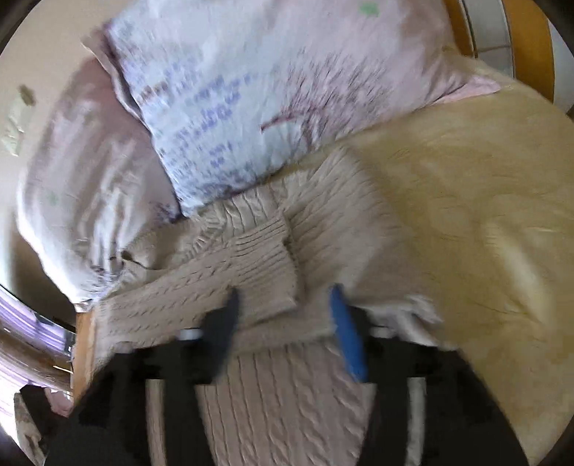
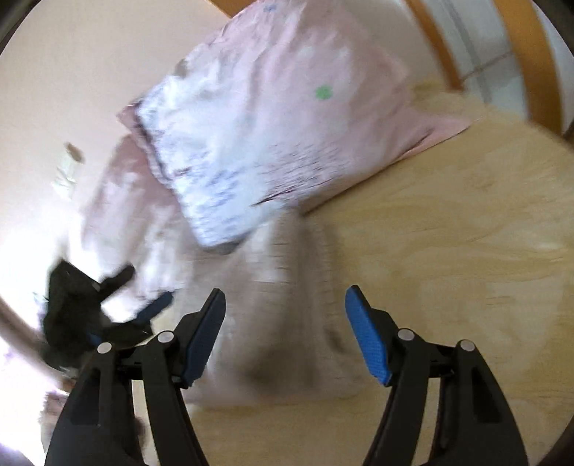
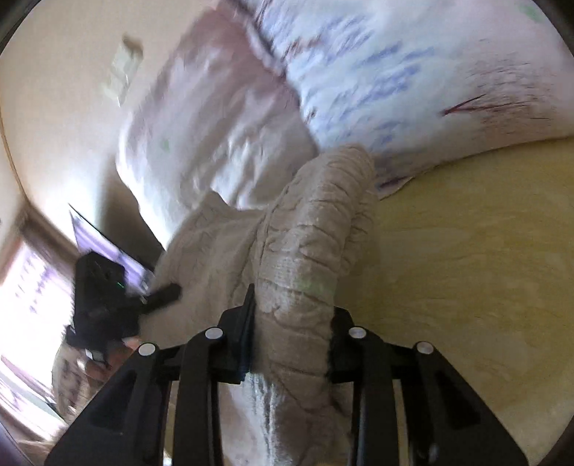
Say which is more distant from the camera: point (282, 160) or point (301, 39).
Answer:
point (282, 160)
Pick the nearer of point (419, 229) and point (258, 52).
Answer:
point (419, 229)
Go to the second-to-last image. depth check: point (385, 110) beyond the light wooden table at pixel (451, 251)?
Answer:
yep
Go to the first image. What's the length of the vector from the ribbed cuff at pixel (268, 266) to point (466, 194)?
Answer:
173 mm
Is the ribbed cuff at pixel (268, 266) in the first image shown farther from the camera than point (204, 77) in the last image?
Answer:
nope
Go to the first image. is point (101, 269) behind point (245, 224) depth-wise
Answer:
yep
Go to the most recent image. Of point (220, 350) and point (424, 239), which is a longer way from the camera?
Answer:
point (424, 239)
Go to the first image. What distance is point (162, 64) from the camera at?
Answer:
183 mm
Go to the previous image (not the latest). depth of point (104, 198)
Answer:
377 mm
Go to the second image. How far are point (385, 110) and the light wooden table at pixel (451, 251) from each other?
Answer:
192 mm
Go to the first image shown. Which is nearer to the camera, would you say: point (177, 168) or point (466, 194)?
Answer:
point (466, 194)
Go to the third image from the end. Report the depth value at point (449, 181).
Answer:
149 mm
